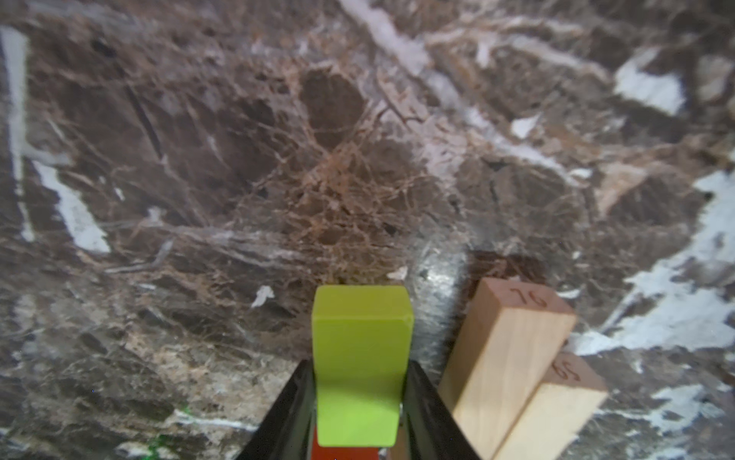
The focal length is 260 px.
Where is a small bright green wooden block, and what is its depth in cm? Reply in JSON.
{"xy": [361, 317], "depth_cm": 7.3}
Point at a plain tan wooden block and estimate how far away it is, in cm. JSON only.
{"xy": [519, 321], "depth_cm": 7.6}
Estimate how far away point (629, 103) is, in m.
0.067
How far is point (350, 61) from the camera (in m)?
0.063
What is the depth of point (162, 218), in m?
0.078
